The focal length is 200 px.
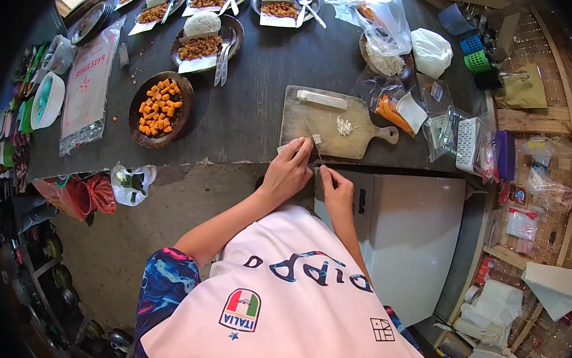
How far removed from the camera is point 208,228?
0.394 meters

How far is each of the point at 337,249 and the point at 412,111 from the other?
1.500 feet

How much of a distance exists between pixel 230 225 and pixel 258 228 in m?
0.064

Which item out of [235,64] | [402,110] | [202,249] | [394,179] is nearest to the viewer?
[202,249]

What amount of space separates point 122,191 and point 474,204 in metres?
1.919

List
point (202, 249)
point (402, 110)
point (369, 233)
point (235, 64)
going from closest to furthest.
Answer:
1. point (202, 249)
2. point (235, 64)
3. point (402, 110)
4. point (369, 233)

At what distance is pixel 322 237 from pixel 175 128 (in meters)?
0.408

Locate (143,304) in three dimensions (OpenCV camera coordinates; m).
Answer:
(-0.195, 0.159, 0.182)

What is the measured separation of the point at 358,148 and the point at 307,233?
25.3cm

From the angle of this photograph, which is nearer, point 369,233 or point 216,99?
point 216,99

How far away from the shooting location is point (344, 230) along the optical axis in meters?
0.393

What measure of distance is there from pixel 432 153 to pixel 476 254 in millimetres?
656

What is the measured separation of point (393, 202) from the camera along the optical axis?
631 mm

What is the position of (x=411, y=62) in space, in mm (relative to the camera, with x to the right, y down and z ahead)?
(378, -375, 470)

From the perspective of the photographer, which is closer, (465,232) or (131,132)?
(131,132)

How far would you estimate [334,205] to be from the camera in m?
0.410

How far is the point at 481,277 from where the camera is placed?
1.878ft

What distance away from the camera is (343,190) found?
413 mm

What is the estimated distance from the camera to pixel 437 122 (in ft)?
1.675

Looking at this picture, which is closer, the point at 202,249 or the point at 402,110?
the point at 202,249

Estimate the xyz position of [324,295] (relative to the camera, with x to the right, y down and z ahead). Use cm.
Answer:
(4.9, 15.3, 23.4)

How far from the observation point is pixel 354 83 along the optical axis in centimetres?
47.9

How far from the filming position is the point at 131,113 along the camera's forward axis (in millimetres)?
396
